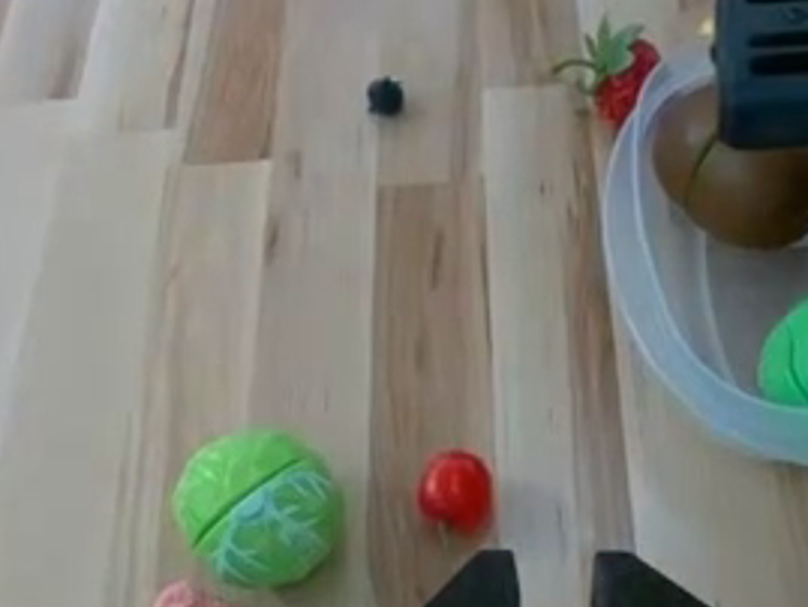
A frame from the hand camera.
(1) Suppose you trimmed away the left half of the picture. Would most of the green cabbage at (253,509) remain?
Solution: no
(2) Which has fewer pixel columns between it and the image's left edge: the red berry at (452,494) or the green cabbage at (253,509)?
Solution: the green cabbage
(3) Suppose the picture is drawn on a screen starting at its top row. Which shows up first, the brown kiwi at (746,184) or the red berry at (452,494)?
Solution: the brown kiwi
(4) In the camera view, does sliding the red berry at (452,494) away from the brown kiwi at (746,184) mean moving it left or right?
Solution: left
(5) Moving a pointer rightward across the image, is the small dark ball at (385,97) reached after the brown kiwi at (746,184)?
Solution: no
